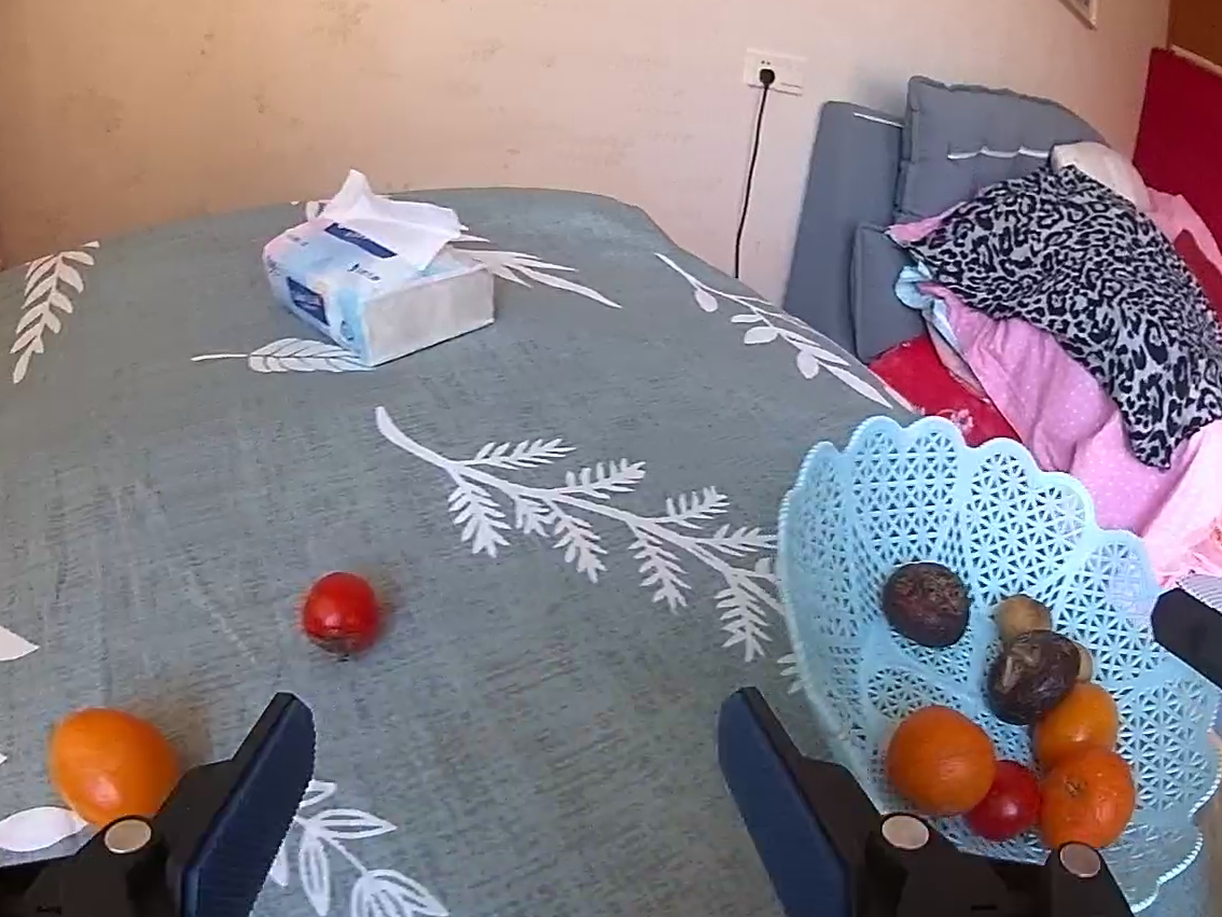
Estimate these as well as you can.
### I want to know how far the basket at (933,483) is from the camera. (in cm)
Approximately 25.2 cm

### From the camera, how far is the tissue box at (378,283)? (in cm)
Approximately 32.5 cm

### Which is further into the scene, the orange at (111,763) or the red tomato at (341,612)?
The red tomato

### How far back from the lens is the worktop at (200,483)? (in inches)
Approximately 10.8 in

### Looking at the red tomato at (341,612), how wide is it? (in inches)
Approximately 1.1 in

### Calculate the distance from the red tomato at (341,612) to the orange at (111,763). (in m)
Approximately 0.089 m

